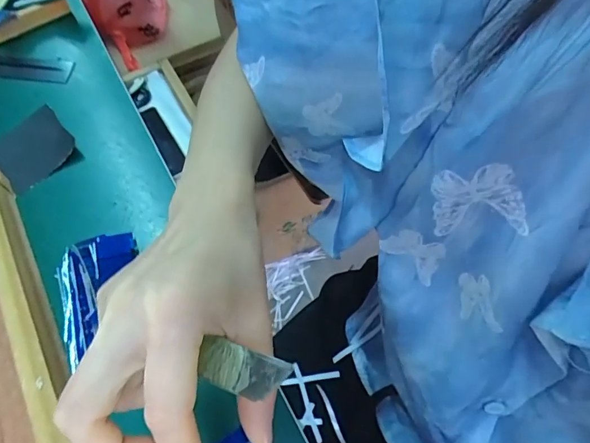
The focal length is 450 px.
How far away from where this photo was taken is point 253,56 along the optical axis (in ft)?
0.86

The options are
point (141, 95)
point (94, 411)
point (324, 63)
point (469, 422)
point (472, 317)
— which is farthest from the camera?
point (141, 95)

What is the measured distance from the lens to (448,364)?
0.29 meters

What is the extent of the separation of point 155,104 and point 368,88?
25.67 inches

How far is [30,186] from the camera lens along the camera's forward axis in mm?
376

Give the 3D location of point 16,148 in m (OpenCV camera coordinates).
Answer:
(-0.251, -0.066, 0.386)

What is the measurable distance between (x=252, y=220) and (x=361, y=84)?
8.7cm

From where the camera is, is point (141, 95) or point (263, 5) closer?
point (263, 5)

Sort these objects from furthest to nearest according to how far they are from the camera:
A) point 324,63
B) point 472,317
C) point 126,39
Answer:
1. point 126,39
2. point 472,317
3. point 324,63

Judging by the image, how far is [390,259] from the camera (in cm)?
28.7

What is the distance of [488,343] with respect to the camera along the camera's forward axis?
25.9 centimetres

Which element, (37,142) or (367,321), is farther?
(367,321)

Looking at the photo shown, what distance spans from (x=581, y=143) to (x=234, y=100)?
0.18 meters

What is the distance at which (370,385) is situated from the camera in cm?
45.2

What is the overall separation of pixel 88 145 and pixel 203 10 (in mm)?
774

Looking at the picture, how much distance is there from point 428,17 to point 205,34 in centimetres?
104.5

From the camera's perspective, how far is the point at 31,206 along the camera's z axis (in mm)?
373

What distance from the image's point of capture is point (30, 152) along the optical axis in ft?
1.26

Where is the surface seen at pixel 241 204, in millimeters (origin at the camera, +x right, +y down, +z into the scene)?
(-26, -8, 217)

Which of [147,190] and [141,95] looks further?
[141,95]

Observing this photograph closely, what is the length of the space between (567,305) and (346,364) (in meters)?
0.27

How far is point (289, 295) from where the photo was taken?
1080 millimetres

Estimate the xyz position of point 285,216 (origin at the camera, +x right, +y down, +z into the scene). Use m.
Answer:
(-0.021, -0.011, 0.944)
